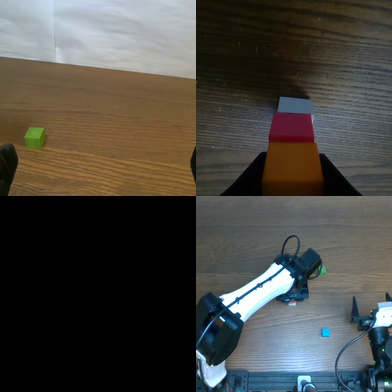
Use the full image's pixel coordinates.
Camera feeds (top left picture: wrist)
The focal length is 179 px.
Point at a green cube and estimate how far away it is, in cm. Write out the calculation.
Pixel: (35, 137)
Endpoints: (34, 148), (35, 127)
Size in pixels = sqrt((35 - 34)**2 + (148 - 127)**2) = 21 px
Physical size ~ 3.6 cm
Depth = focal length * physical size / size in pixels = 179 * 3.6 / 21 = 30.7 cm
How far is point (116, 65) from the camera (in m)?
0.626
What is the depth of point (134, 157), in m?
0.315
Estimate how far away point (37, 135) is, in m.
0.311
